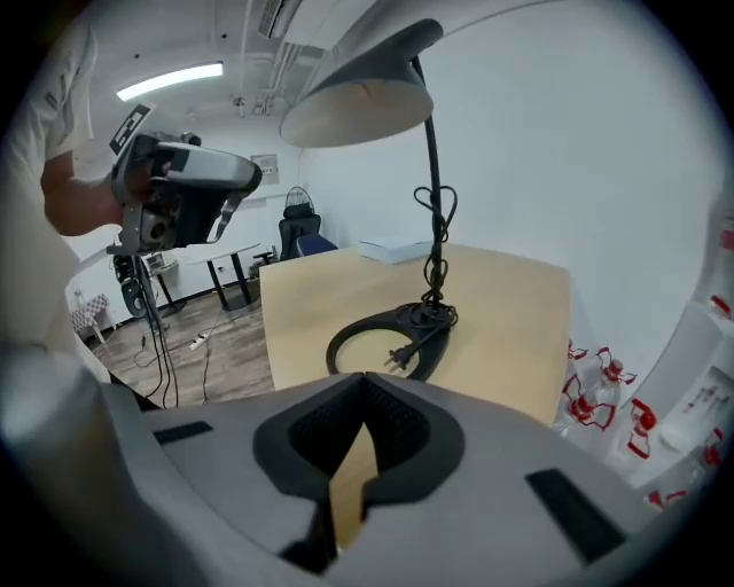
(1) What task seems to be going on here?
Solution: Handling a desk lamp with grippers
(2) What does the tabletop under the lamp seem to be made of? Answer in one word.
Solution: Wood
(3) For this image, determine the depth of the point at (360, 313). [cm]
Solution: 34.5 cm
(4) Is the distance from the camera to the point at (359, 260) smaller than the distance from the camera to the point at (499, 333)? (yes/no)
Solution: no
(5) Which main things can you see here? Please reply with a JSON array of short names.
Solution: ["desk lamp", "table", "power cord with plug", "clear bottles with red handles", "office chair", "ceiling light", "person holding a device", "gripper"]
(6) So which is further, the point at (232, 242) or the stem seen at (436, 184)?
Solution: the point at (232, 242)
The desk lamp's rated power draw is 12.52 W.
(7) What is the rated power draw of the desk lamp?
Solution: 12.52 W
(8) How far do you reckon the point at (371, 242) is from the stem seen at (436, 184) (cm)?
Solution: 51.6 cm
